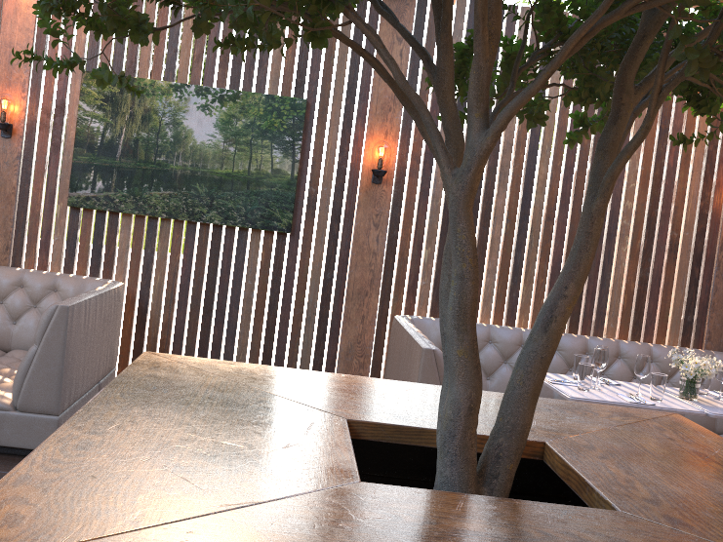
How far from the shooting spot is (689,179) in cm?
662

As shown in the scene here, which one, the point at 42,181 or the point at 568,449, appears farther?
the point at 42,181

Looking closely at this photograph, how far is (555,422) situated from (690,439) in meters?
0.39

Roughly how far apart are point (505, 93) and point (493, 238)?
419 centimetres

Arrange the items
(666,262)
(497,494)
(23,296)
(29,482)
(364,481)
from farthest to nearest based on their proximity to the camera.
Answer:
1. (666,262)
2. (23,296)
3. (364,481)
4. (497,494)
5. (29,482)

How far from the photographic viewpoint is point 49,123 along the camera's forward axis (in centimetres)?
623

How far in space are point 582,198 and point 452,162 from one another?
495 cm

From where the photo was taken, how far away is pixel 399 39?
6.36m

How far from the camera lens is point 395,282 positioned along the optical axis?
649cm

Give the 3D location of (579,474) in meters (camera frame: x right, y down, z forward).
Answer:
(0.49, 0.46, 1.99)

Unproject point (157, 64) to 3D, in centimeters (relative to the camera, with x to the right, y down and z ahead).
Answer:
(-150, -152, 625)

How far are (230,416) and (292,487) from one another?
509 millimetres

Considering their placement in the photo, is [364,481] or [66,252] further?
[66,252]

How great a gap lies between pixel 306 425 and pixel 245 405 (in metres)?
0.21

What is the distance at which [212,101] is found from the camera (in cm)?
623

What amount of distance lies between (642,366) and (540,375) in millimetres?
3488

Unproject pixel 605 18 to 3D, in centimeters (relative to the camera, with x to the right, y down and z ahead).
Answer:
(45, -47, 160)

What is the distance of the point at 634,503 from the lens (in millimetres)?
1808

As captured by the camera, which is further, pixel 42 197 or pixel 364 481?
pixel 42 197

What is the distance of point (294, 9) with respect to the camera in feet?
6.68

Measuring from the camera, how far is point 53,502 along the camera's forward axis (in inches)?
53.9

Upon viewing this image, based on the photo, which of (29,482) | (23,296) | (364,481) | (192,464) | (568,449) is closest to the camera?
(29,482)

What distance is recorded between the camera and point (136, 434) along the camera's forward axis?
1.82m
